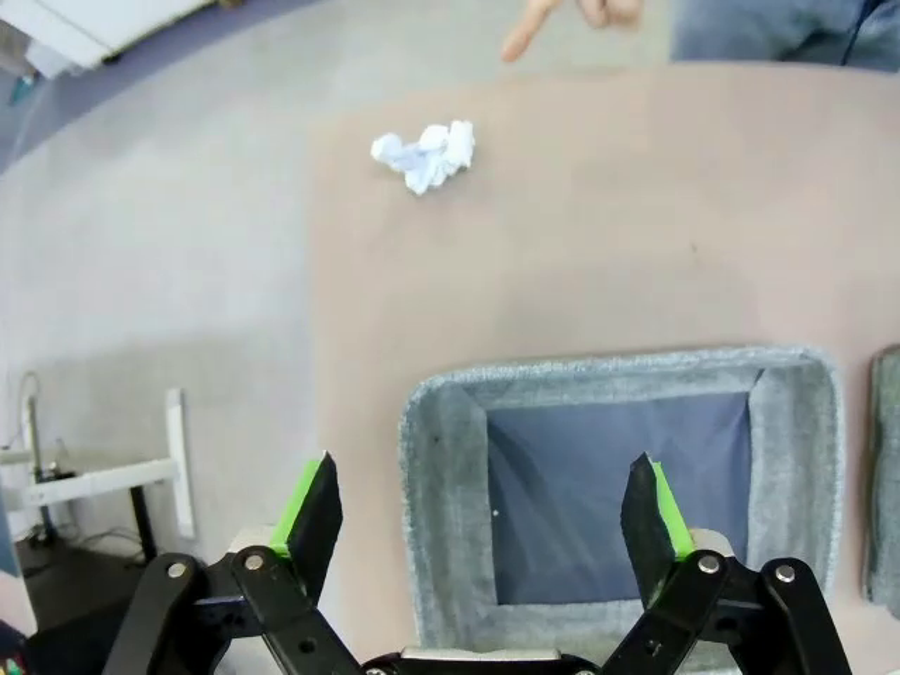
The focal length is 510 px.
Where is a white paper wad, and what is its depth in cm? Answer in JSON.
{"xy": [423, 153], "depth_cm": 38.9}
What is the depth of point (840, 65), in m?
0.373
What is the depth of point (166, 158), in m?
1.565
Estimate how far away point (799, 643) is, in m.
0.064
